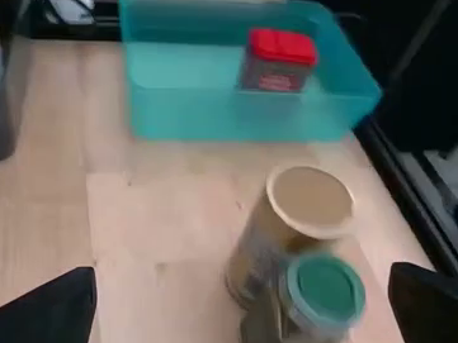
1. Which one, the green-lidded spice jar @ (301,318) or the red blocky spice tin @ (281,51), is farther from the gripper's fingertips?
the red blocky spice tin
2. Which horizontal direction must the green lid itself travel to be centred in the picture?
left
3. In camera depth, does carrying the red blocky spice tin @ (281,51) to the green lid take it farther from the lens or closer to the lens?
closer
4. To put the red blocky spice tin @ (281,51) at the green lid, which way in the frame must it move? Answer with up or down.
down
